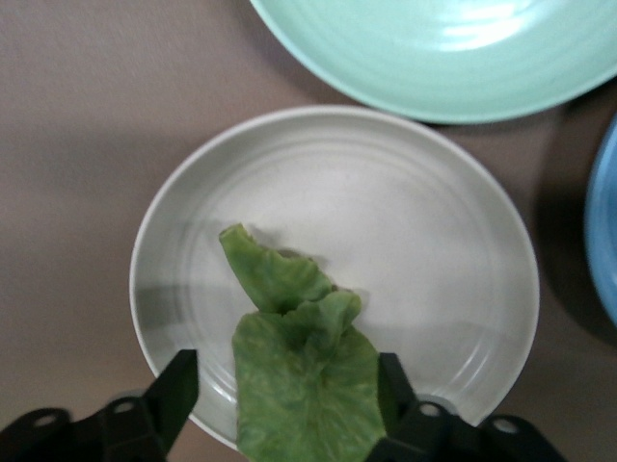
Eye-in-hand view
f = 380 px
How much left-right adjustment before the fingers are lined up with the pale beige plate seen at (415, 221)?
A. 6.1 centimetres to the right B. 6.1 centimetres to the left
A. 6.1 centimetres to the right
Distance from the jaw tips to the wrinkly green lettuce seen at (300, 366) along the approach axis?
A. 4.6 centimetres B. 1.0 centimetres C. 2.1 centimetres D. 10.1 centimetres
C. 2.1 centimetres
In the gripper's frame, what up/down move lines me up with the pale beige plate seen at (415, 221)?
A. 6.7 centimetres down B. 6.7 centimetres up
B. 6.7 centimetres up
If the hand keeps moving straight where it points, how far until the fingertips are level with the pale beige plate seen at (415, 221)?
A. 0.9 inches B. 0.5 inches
A. 0.9 inches
